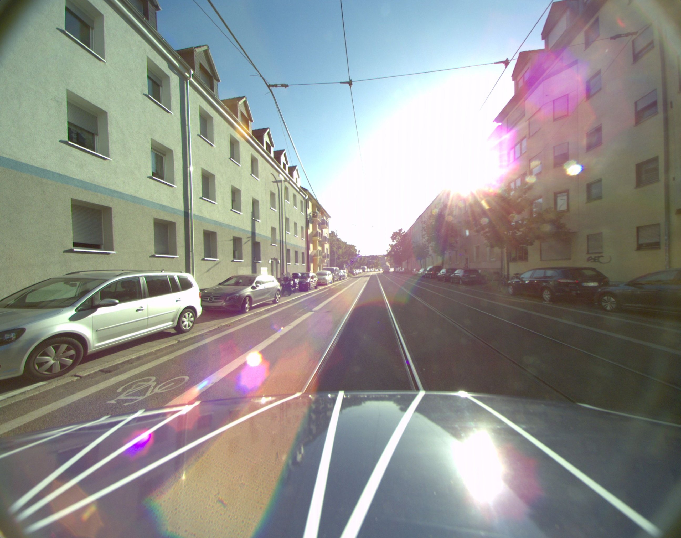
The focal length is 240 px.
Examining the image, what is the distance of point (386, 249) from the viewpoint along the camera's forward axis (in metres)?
76.4

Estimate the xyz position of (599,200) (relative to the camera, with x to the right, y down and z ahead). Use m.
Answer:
(13.15, -3.63, 12.22)

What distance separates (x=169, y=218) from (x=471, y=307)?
42.8ft

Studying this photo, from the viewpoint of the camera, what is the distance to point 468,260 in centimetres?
3040

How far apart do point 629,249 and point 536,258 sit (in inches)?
245

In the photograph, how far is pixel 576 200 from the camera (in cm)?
1334

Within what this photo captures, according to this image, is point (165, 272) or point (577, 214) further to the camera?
point (577, 214)

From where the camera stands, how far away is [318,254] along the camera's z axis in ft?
112

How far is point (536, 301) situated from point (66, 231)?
17545 millimetres

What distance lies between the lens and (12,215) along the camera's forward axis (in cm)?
566

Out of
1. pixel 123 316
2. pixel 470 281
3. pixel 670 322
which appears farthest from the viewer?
pixel 470 281

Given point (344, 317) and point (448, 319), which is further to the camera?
point (344, 317)

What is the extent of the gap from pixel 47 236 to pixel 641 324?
16358 mm

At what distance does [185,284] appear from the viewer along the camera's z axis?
21.5 ft

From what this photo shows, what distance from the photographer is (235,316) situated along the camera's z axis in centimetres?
904

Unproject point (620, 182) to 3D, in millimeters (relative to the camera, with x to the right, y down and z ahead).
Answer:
(12845, -4100, 11020)

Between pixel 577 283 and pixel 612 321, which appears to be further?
pixel 577 283

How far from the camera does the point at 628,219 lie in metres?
10.7

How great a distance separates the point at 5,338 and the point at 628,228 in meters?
19.2

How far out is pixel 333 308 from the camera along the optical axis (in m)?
10.5

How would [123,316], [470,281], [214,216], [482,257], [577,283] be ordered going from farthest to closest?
[482,257], [470,281], [214,216], [577,283], [123,316]

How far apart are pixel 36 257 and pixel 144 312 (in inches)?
152

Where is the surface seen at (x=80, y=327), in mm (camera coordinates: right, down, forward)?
(-4380, 943, 4011)
